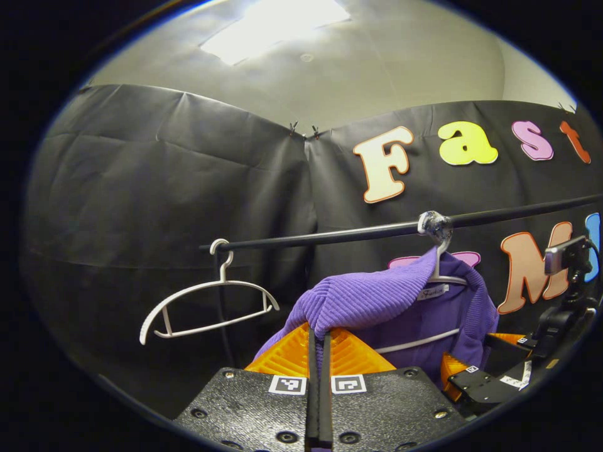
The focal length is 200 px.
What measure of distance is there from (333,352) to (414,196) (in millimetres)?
643

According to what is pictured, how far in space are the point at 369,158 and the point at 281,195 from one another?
375 millimetres

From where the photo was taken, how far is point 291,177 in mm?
791

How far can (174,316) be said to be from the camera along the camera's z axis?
0.39m

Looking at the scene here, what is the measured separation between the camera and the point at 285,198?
2.441 ft

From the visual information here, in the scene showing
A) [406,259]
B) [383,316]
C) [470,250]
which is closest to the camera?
[383,316]

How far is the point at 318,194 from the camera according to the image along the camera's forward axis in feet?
2.76

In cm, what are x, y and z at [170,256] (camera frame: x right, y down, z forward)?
(-32.2, 8.2, 40.9)

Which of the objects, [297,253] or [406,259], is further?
[297,253]

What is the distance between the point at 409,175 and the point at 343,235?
1.710 feet

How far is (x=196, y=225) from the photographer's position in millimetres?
479

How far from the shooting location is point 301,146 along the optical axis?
34.75 inches

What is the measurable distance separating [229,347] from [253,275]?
0.30m

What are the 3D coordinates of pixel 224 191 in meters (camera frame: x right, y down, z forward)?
(-0.232, -0.116, 0.562)

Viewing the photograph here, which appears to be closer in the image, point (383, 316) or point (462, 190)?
point (383, 316)

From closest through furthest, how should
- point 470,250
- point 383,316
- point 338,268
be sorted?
1. point 383,316
2. point 470,250
3. point 338,268

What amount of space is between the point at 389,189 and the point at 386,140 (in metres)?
0.23

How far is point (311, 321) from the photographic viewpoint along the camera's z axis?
121 millimetres

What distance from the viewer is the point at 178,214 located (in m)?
0.44

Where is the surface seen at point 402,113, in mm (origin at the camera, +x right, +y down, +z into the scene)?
(411, -542, 641)

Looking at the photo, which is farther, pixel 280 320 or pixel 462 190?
pixel 280 320

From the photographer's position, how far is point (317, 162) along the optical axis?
87.8 cm

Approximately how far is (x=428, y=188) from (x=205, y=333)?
848 mm
